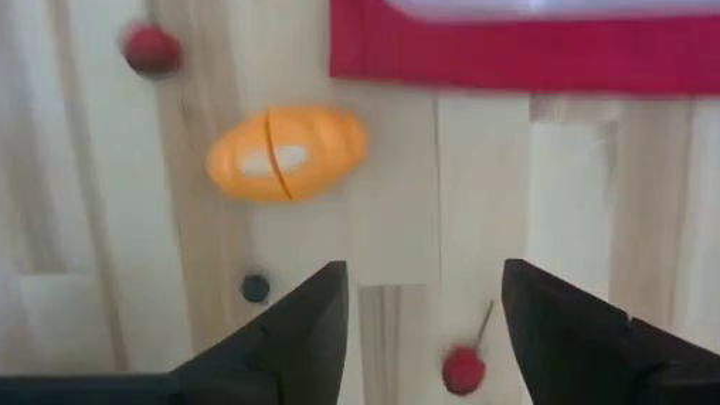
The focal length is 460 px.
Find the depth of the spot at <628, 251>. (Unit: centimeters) 22.5cm
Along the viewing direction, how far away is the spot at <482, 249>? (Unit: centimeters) 22.8cm
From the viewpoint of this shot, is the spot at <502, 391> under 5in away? no
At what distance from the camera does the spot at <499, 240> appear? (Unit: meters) 0.226m
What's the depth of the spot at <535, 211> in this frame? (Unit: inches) 8.7in
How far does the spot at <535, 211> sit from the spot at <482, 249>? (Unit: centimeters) 3.2cm
